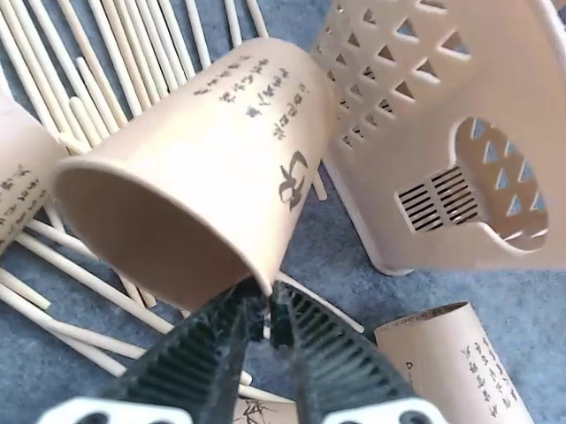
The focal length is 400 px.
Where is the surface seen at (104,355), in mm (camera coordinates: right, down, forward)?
(-91, 70, 194)

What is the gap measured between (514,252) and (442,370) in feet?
0.242

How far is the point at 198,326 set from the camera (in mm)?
100

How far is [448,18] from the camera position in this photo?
120 mm

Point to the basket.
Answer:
(442,132)

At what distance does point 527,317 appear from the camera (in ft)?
0.869

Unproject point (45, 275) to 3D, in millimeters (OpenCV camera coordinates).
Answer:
(-122, 31, 197)

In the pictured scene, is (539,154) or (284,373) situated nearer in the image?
(539,154)

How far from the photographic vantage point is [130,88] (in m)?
0.218

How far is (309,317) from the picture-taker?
0.344 feet

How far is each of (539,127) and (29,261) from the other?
22.0 cm

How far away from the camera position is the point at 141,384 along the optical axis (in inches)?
3.20

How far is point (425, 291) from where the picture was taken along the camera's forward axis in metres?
0.249

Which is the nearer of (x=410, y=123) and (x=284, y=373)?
(x=410, y=123)

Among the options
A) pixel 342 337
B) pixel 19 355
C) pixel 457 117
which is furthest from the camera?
pixel 19 355

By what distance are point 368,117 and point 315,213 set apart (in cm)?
7.3

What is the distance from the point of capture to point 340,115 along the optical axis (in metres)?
0.205

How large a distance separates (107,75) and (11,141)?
3.26 inches
